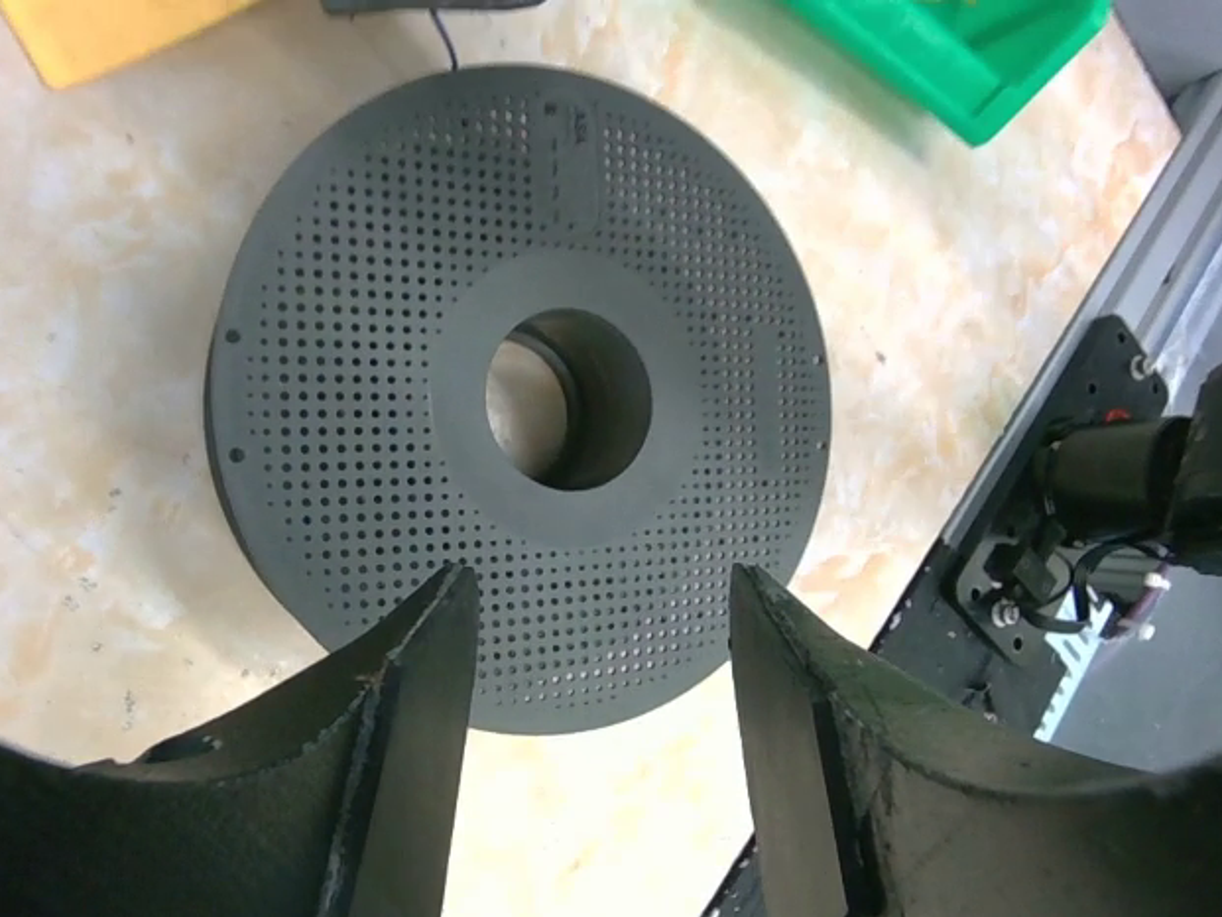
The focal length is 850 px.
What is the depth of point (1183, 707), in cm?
50.1
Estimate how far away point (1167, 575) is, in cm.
49.8
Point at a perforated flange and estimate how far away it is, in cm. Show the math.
Location: (506, 197)
Edge pixels: (243, 245), (804, 540)
Apparent span = sqrt((804 - 243)**2 + (540 - 245)**2) = 634 px
True span ~ 19.6 cm
Distance = focal length * true span / apparent span = 850 * 19.6 / 634 = 26.3 cm
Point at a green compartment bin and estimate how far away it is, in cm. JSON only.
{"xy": [969, 54], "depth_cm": 36.7}
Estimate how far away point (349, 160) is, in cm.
22.6
